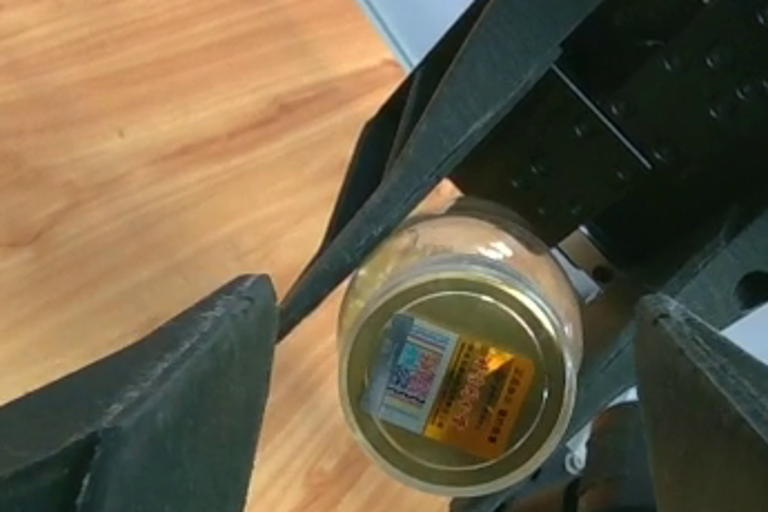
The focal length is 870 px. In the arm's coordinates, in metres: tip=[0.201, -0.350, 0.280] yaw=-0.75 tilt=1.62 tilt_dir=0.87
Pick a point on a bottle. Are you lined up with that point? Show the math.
Bottle: at (459, 317)
Going straight down, the gripper lands at: (452, 309)
Offset right in the picture ≈ -0.002 m
Offset up in the picture ≈ -0.005 m
Picture right, in the arm's axes = (cos(yaw), sin(yaw)) = (cos(-0.75), sin(-0.75)) = (0.732, -0.682)
Picture up, in the arm's axes = (-sin(yaw), cos(yaw)) = (0.682, 0.732)
Move = offset right × picture right + offset up × picture up = -0.002 × (0.732, -0.682) + (-0.005) × (0.682, 0.732) = (-0.005, -0.002) m
New position = tip + move = (0.201, -0.350) + (-0.005, -0.002) = (0.196, -0.352) m
Length of the move = √((-0.005)² + (-0.002)²) = 0.005 m
Lined up (within 0.02 m)? 0.005 < 0.02, so yes
